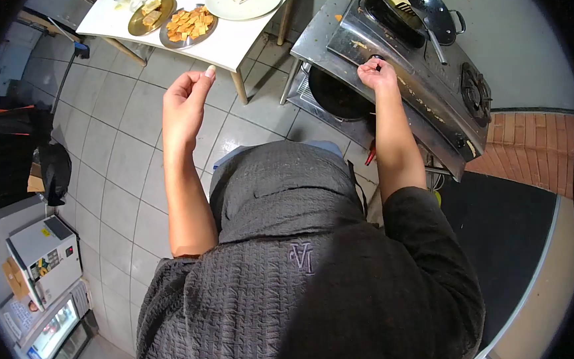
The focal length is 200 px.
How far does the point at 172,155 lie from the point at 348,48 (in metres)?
0.505

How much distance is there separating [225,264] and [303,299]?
9.6 centimetres

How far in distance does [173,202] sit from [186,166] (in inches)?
2.28

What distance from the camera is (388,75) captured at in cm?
37.3

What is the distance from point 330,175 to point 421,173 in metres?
0.174

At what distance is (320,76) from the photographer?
105.9cm

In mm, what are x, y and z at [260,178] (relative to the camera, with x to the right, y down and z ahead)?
(-46, -2, 347)

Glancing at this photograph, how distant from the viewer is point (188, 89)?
25.1cm

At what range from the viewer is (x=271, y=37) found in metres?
1.181

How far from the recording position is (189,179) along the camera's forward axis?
27.4 centimetres

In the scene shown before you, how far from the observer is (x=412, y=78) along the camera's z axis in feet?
1.472

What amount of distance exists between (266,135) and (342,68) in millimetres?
858

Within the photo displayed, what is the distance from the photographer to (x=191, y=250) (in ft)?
0.958

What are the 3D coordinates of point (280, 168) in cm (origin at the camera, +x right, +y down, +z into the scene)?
(-1.1, -2.0, 35.8)

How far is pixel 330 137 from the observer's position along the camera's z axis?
1309mm

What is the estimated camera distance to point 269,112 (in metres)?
1.289

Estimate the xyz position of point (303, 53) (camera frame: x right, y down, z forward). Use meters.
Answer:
(0.051, -0.364, 0.508)

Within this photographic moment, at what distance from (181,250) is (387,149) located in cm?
40.5
